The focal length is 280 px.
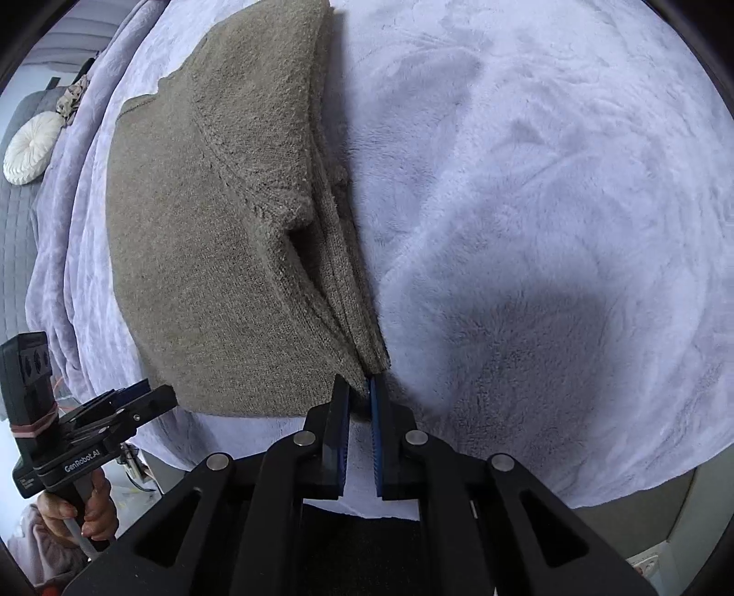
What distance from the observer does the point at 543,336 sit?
9.2 cm

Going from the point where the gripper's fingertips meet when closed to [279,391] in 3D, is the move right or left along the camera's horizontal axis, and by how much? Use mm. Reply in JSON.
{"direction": "left", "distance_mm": 43}

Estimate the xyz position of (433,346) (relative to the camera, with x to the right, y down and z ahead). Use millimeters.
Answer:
(28, 13, 111)

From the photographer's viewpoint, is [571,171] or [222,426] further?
[222,426]

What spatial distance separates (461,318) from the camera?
105 millimetres

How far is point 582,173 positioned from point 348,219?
9.9cm

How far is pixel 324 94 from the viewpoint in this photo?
0.111 m

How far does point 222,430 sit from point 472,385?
17.3cm

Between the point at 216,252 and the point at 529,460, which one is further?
the point at 216,252

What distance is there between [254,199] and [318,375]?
3.06 inches

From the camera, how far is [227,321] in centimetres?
13.4

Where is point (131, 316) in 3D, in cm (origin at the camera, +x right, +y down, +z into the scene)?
(-17.3, 0.1, 16.1)

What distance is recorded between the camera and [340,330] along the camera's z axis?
0.111 meters

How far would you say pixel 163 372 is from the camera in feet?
0.552

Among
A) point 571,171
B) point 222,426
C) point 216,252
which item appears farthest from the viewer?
point 222,426

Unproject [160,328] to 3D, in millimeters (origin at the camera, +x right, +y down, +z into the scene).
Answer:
(-133, 9, 153)

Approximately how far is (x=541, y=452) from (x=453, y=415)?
47 millimetres

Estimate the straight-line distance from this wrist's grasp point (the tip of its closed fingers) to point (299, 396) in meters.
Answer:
0.031

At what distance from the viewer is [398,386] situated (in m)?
0.120

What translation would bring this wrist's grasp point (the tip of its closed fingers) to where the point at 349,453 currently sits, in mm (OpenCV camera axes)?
(-8, 38, 13)

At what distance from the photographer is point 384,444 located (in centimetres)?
7.6

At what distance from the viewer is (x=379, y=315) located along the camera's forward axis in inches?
4.69

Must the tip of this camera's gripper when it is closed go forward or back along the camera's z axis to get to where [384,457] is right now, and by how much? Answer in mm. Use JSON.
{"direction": "back", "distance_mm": 58}

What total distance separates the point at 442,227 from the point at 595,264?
0.201 ft

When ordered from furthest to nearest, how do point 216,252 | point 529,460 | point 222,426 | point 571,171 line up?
1. point 222,426
2. point 216,252
3. point 529,460
4. point 571,171

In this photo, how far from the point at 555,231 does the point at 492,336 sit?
47 mm

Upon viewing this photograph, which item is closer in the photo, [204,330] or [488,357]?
[488,357]
